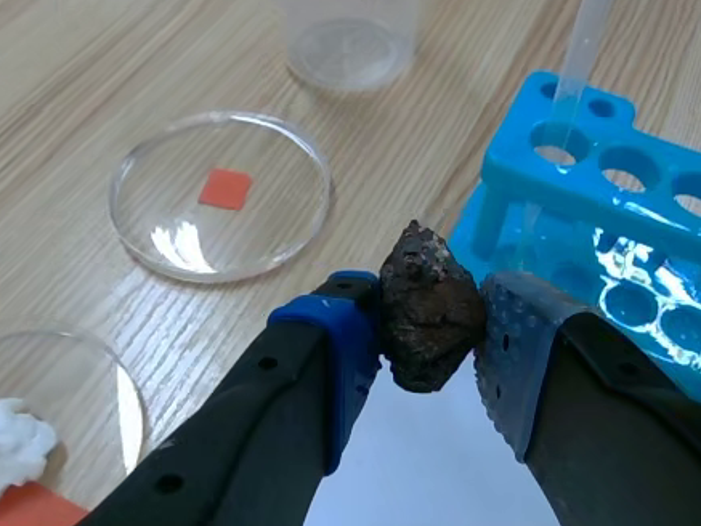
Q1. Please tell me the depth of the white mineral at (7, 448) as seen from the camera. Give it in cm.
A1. 19.2 cm

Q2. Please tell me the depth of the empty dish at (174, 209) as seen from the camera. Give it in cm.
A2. 26.5 cm

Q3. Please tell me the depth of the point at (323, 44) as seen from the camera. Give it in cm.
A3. 28.6 cm

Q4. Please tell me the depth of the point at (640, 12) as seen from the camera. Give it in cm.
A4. 35.3 cm

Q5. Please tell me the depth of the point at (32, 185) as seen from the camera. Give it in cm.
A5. 27.4 cm

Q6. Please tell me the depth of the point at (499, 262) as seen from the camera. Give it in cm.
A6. 23.2 cm

